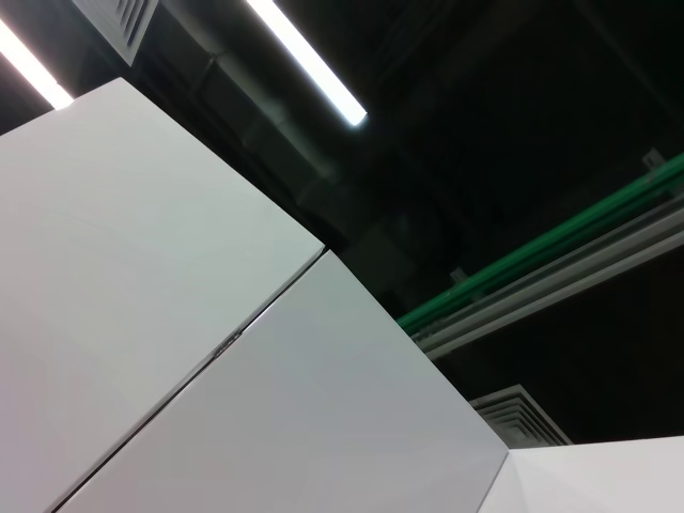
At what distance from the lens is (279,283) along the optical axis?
2.810 feet

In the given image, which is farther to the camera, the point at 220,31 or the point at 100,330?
the point at 220,31

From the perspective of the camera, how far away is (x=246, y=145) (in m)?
3.540

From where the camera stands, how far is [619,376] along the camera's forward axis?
2.430 metres

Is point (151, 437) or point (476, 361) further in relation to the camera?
point (476, 361)

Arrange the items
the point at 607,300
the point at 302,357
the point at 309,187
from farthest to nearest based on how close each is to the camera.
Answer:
1. the point at 309,187
2. the point at 607,300
3. the point at 302,357

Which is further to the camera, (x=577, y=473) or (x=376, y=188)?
(x=376, y=188)

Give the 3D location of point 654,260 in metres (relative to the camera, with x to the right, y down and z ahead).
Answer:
(0.995, 0.003, 2.132)

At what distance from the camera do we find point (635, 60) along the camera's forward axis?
7.182 feet

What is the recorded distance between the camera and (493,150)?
2.705 meters

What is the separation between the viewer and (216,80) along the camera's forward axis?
3374 mm

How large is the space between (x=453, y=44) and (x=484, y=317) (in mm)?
1104

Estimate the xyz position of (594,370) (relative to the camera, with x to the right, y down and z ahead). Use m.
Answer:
(0.940, 0.426, 2.502)

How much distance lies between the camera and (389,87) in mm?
2842

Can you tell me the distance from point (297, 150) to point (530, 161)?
125.4 centimetres

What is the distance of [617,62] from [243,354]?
6.376 ft

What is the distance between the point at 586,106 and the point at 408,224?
3.581ft

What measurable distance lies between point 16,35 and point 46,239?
3768 millimetres

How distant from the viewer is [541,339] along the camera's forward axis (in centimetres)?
261.6

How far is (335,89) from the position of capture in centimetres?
301.2

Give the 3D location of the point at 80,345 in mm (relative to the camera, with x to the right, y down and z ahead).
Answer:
(-297, 95, 721)

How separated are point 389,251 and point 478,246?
539 millimetres

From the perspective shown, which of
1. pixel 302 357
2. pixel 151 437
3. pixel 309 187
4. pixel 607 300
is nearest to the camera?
pixel 151 437
